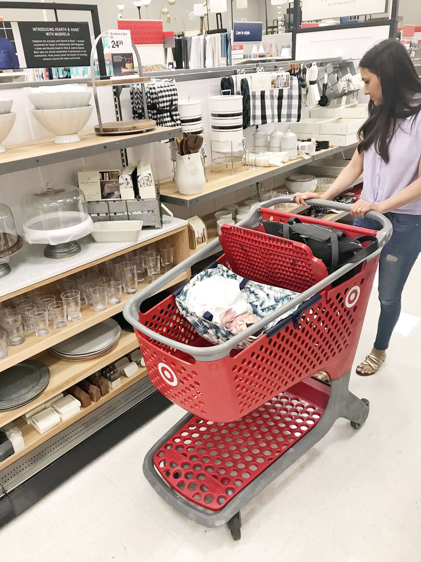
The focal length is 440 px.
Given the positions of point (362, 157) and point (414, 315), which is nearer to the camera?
point (362, 157)

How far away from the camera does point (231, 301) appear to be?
4.87 feet

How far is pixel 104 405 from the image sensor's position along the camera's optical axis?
2221 mm

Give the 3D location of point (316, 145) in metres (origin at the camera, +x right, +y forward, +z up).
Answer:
(0.81, 3.38, 1.04)

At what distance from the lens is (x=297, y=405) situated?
202 centimetres

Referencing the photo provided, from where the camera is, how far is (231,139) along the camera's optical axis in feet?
9.11

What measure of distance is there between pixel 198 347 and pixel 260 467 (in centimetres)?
54

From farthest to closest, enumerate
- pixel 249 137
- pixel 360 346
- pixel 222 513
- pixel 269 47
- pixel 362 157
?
pixel 269 47 > pixel 249 137 > pixel 360 346 > pixel 362 157 > pixel 222 513

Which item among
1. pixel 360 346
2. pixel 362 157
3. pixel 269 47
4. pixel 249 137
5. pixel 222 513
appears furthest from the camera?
pixel 269 47

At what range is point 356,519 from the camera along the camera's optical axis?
67.8 inches

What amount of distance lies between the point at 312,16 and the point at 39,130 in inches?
122

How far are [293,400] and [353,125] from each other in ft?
7.92

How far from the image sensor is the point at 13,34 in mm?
5738

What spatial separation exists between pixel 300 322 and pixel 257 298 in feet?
0.59

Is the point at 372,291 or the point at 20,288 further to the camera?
the point at 372,291

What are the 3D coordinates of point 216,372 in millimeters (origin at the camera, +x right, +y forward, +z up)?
(17, 1311, -272)

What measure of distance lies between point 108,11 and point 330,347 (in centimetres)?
990

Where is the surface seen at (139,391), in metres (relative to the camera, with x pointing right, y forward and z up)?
(-0.38, 2.34, -0.59)

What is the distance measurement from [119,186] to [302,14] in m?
3.07

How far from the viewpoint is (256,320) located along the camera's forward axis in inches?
57.3

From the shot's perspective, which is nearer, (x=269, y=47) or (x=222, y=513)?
(x=222, y=513)

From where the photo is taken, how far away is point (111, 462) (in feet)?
6.77

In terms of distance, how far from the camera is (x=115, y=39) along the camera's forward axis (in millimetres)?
2176
